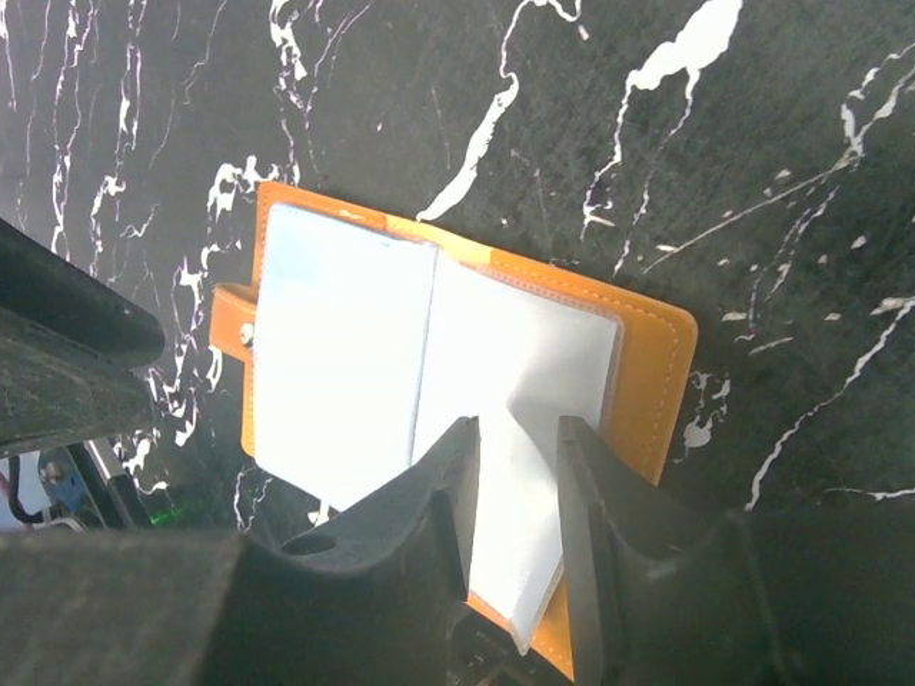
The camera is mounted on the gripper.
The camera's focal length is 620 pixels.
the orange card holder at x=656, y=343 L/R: right
